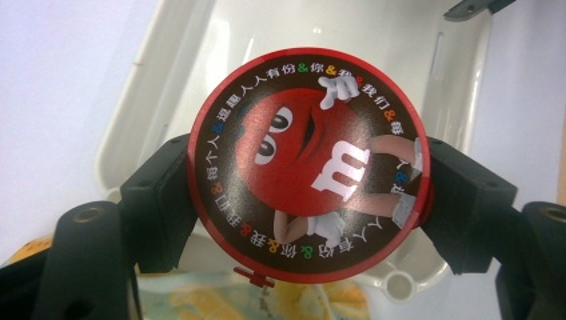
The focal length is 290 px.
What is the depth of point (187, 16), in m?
0.222
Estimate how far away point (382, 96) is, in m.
0.085
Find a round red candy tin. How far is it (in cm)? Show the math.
Pixel: (309, 158)
Edge pixels: (188, 165), (429, 165)
Apparent span = 429 - 188 = 241 px
Actual span ≈ 7.0 cm
Distance from the camera = focal length * actual span / apparent span = 290 * 7.0 / 241 = 8.4 cm
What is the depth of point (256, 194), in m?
0.086
